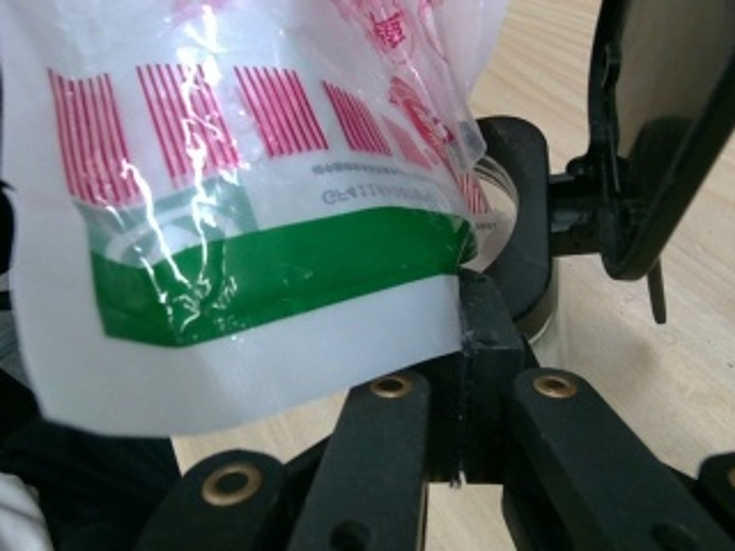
closer to camera (the surface at x=175, y=104 vs the surface at x=53, y=432)	The surface at x=175, y=104
viewer distance to the surface at x=164, y=187	6.8 cm
the surface at x=295, y=412 distance from lens	21.9 cm
the surface at x=288, y=308 vs the surface at x=584, y=171 nearer	The surface at x=288, y=308
distance camera to the surface at x=455, y=455	8.1 cm
Distance (the surface at x=175, y=104, the surface at x=288, y=308)	3.2 cm
